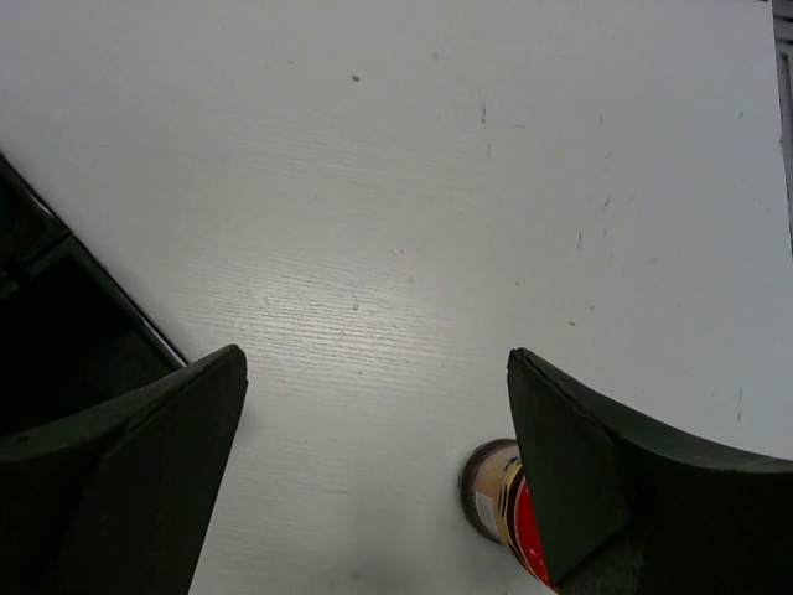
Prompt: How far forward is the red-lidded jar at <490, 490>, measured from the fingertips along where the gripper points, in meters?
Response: 0.006 m

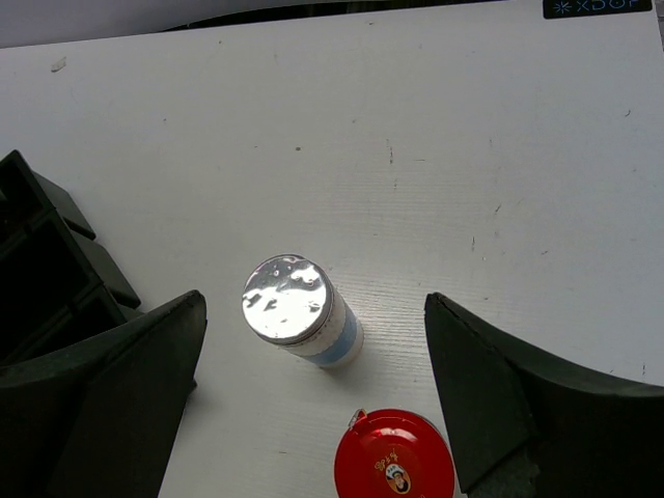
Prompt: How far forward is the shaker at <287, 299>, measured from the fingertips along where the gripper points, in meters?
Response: 0.058 m

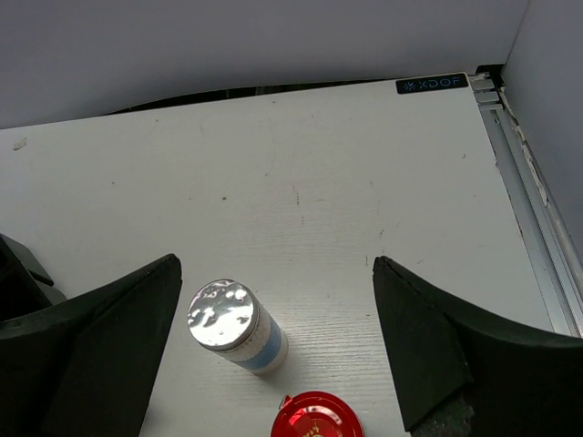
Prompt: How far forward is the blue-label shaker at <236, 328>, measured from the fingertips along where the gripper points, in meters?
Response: 0.032 m

